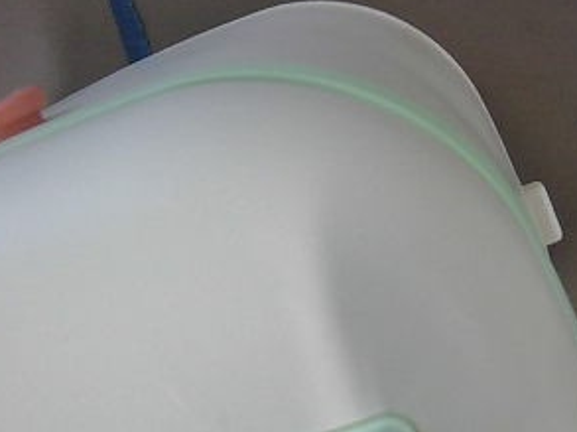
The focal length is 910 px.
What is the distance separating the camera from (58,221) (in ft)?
0.531

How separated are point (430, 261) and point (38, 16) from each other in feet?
0.718

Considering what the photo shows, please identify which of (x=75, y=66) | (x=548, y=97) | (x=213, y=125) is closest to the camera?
(x=213, y=125)

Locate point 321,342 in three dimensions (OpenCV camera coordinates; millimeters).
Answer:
(6, 22, 156)

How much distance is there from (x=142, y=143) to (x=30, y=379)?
48mm

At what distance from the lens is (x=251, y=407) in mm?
160

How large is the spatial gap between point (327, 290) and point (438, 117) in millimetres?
44

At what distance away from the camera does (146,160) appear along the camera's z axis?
15.9 centimetres

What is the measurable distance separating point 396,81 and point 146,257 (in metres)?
0.068

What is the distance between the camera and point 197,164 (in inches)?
6.15

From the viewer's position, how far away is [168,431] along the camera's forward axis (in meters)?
0.165

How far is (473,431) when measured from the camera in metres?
0.163

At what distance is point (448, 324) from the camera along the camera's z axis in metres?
0.159

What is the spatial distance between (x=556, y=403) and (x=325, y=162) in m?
0.062

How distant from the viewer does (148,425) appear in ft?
0.544

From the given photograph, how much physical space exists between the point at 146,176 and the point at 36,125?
0.048 metres

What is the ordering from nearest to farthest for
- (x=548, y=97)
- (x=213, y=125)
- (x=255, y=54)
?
(x=213, y=125), (x=255, y=54), (x=548, y=97)

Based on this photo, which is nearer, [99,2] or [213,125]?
[213,125]

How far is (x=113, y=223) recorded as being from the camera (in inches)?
6.25

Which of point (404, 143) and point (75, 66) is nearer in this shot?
point (404, 143)

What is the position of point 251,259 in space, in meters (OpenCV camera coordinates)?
(-0.006, 0.007, 0.155)

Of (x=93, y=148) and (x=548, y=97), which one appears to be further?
(x=548, y=97)

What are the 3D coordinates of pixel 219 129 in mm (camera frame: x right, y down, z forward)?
(-12, -15, 158)
